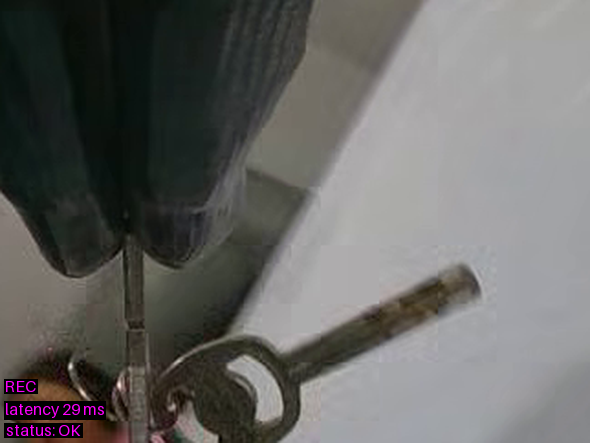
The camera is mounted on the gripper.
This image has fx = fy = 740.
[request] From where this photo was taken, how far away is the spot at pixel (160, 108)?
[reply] 68 mm, roughly.
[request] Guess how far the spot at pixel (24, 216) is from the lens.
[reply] Approximately 77 mm.
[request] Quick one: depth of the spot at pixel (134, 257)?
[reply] About 94 mm.
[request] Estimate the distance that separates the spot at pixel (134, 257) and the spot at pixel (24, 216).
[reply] Around 20 mm, point to point.
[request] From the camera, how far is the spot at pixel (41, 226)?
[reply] The depth is 76 mm.
